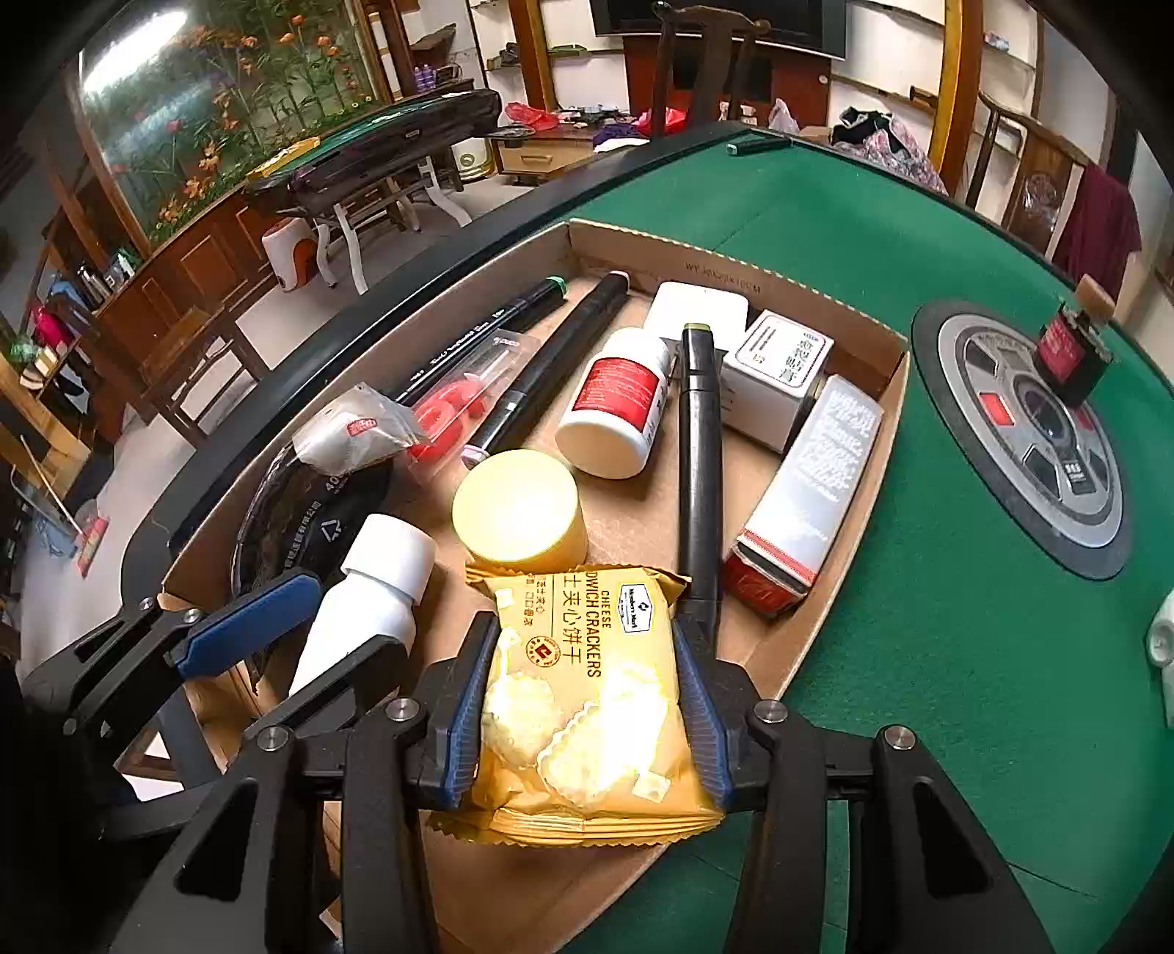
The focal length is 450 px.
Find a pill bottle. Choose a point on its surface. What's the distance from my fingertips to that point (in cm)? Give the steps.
Where the fingertips would meet: pixel (583, 632), depth ≈ 12.9 cm
Pill bottle: pixel (609, 425), depth ≈ 14.4 cm
Forward = object depth − fingertip depth = 14.4 − 12.9 = 1.5 cm
Right of the fingertips ≈ 0.9 cm
Down from the fingertips ≈ -6.3 cm
Total distance = √(forward² + right² + down²) = √(1.5² + 0.9² + (-6.3)²) = 6.5 cm
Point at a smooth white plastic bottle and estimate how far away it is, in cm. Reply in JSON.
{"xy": [389, 561], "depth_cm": 13.2}
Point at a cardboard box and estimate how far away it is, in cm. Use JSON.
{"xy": [486, 886], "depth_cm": 10.4}
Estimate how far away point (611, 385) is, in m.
0.151
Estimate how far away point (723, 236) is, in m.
0.269
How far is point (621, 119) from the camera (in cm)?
169.4
